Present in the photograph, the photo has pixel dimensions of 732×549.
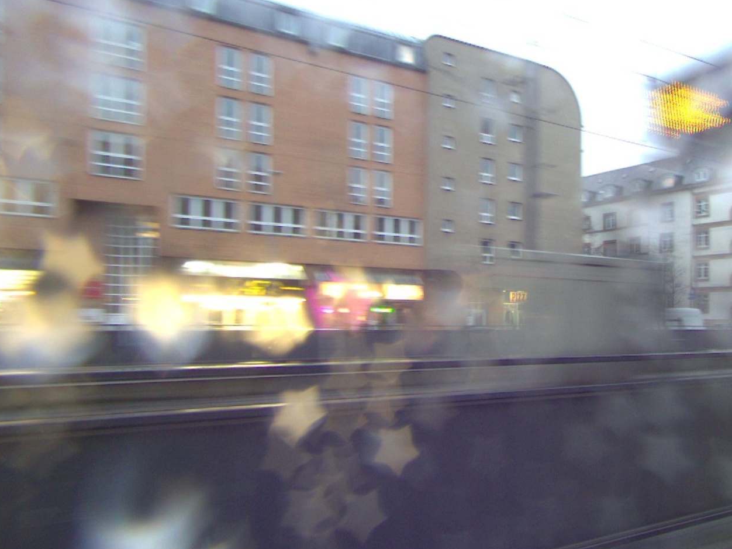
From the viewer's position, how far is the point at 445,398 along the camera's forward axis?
10.3m

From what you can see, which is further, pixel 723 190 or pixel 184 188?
pixel 723 190

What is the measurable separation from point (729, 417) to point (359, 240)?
3386 cm

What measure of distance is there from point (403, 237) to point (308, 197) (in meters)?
6.71

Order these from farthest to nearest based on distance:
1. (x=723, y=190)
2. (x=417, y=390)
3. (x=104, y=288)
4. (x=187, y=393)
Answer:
(x=723, y=190)
(x=104, y=288)
(x=417, y=390)
(x=187, y=393)

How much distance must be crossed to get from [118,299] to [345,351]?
21.6m

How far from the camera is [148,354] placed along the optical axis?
13.3 meters

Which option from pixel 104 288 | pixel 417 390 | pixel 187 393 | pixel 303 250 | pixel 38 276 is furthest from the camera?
pixel 303 250

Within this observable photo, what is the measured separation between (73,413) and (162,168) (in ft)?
83.2

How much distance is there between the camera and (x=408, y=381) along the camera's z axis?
1199 centimetres

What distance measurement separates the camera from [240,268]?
33.4 meters

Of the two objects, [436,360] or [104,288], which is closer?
[436,360]

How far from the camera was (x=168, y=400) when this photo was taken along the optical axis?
33.5ft

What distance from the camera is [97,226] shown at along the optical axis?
32.3 metres

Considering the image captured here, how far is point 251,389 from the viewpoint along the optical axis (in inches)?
426

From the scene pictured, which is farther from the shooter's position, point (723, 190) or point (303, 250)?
point (723, 190)

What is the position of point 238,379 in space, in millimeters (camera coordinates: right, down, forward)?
(-2279, 1839, 10714)

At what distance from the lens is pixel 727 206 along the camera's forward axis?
176 ft

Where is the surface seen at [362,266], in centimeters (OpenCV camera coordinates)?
(-11, -45, 3747)

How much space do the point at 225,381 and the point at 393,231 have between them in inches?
1095

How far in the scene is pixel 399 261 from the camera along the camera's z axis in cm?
3755

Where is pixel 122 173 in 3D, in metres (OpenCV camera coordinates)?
(-12.40, -4.95, 31.75)

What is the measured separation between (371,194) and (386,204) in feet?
3.78
